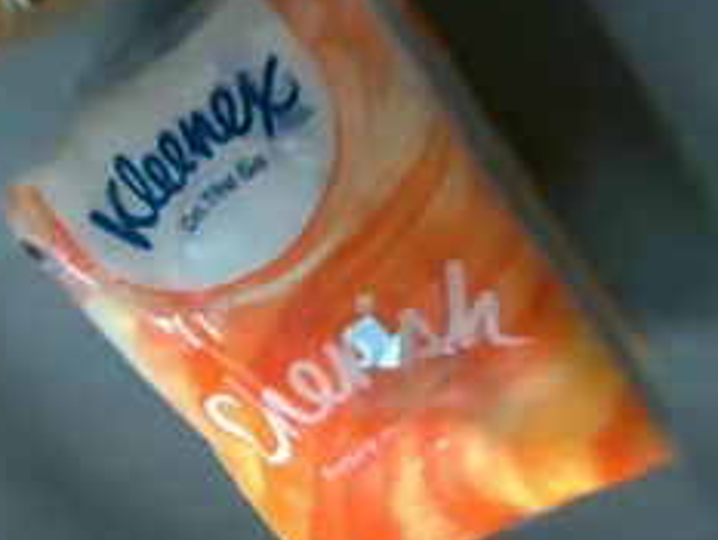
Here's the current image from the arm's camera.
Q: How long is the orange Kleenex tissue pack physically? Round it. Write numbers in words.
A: seven centimetres
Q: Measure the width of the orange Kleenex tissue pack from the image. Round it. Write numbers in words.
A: five centimetres
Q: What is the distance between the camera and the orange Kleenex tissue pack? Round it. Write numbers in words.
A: twelve centimetres
